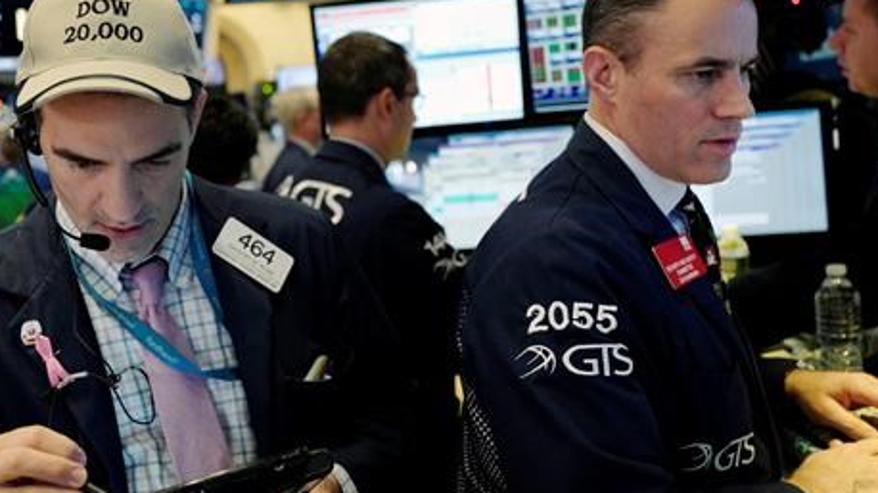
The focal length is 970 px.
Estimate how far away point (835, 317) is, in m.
1.315
